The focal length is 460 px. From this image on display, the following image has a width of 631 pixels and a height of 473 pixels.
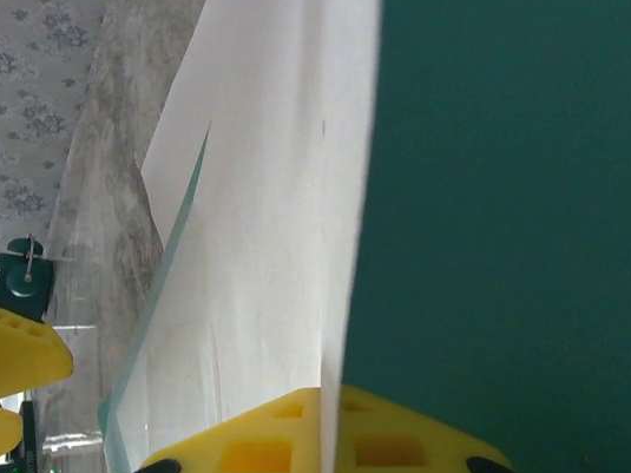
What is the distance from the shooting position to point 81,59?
1.906 feet

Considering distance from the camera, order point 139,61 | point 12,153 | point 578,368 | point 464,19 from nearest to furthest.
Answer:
point 578,368 → point 464,19 → point 139,61 → point 12,153

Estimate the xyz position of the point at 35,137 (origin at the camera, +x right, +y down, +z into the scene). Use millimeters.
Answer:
(-365, -129, 597)

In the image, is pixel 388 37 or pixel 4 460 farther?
pixel 4 460

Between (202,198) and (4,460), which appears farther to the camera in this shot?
(4,460)

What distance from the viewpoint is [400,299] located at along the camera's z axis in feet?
0.390

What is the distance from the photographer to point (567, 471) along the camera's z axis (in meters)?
0.083

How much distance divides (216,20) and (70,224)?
0.341 metres

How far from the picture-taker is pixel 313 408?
7.9 centimetres

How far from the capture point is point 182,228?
9.72 inches

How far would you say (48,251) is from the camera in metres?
0.582

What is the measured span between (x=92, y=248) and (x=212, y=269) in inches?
9.53

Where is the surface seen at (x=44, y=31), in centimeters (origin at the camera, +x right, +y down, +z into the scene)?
(-32.6, -24.6, 54.8)

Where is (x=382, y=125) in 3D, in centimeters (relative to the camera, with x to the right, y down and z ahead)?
(1.9, -3.2, 13.3)

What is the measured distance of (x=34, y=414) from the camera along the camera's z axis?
0.504 meters

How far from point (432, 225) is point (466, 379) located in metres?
0.037

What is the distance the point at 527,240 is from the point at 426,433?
47 mm

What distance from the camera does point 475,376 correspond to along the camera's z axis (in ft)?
0.325

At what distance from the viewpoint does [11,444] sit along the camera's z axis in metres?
0.206

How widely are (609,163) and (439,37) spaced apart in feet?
0.190

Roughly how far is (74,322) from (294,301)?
1.097ft

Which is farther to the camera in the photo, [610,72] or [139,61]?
[139,61]

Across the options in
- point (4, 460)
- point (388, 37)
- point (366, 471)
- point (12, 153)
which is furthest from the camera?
point (12, 153)
